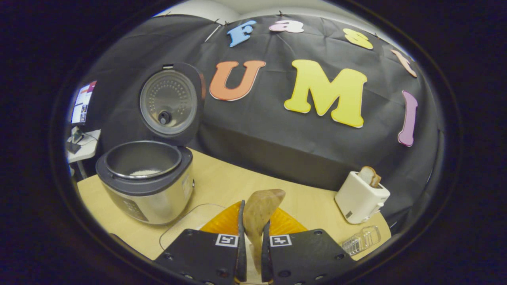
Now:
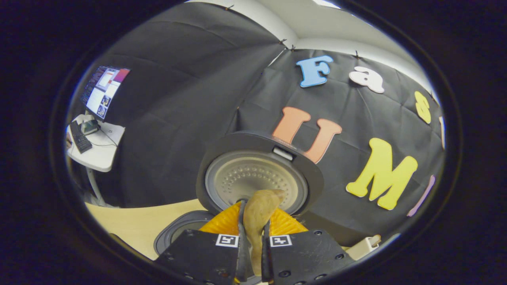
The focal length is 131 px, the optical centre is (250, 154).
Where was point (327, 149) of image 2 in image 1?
[255, 80]
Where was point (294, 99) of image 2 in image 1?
[225, 57]
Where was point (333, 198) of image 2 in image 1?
[275, 118]
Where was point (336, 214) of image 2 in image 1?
[285, 134]
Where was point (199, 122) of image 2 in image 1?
hidden
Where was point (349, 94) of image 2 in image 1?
[270, 39]
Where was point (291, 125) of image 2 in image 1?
[223, 73]
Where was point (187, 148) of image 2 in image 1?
hidden
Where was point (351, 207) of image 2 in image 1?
[299, 125]
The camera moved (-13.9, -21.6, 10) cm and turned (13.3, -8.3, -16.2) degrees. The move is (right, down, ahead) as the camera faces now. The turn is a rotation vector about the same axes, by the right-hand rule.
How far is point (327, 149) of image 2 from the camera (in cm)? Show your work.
Match in image 1: (255, 80)
Lens distortion: too large to triangulate
Estimated depth ≈ 52.2 cm
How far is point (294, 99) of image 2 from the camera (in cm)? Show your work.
Match in image 1: (225, 57)
Lens distortion: too large to triangulate
Estimated depth ≈ 67.4 cm
